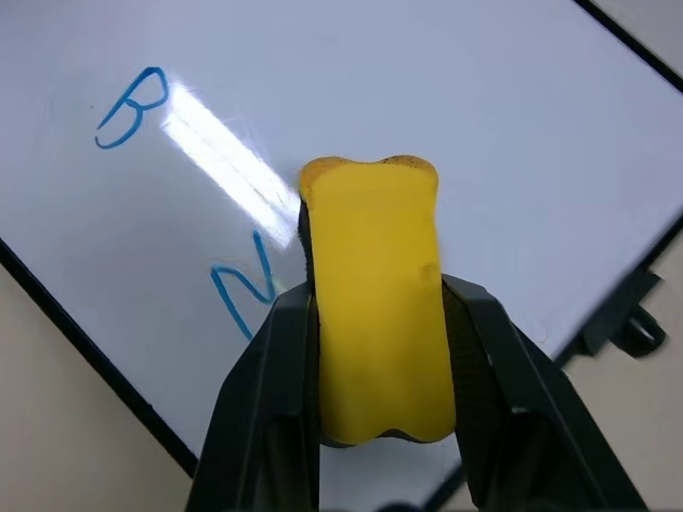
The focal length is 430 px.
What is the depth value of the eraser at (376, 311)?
It's about 88mm away.
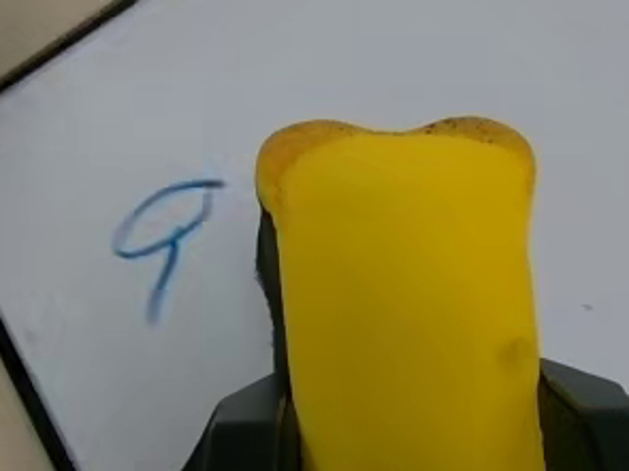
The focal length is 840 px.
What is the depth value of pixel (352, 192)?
It's about 95mm away.
